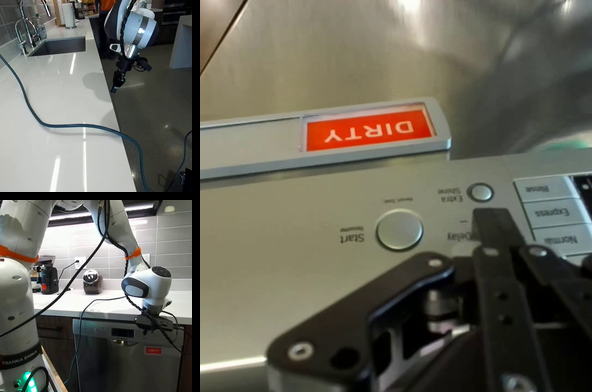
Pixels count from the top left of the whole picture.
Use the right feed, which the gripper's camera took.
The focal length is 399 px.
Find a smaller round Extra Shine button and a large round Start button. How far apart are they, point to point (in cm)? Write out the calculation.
Smaller round Extra Shine button: at (480, 192), depth ≈ 19.6 cm
Large round Start button: at (399, 229), depth ≈ 18.3 cm
Gap across the image ≈ 4.3 cm
Depth gap = 19.6 − 18.3 = 1.3 cm
Distance = √(gap across the image² + depth gap²) = √(4.3² + 1.3²) = 4.5 cm
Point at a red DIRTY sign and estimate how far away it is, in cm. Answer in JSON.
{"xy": [370, 129], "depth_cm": 24.7}
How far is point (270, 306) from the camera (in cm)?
16.2
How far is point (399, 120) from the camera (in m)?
0.254
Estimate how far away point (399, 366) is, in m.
0.109
